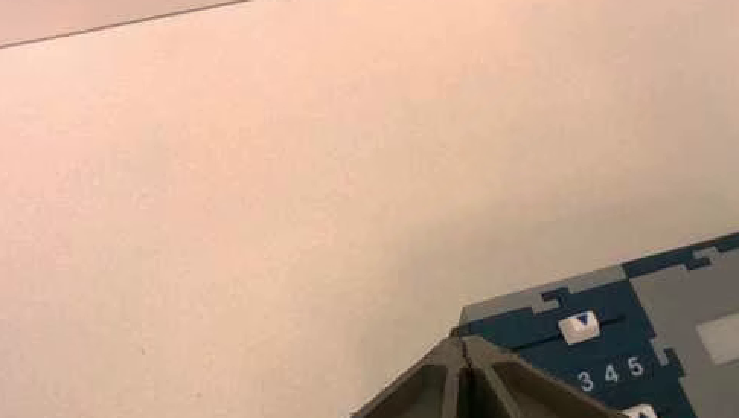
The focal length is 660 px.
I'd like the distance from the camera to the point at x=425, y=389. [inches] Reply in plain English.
The distance between the lens and the point at x=425, y=389 is 4.1 in.
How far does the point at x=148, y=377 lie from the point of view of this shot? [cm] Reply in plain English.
Measured from the camera, the point at x=148, y=377 is 42.8 cm away.
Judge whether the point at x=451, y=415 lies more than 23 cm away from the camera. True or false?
false
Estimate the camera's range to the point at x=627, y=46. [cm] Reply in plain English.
From the lens, the point at x=627, y=46 is about 57.8 cm away.
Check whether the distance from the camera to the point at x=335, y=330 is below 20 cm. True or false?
false
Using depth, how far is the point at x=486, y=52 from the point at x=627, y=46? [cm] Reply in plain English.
In the real scene, the point at x=486, y=52 and the point at x=627, y=46 are separated by 12.7 cm, point to point.
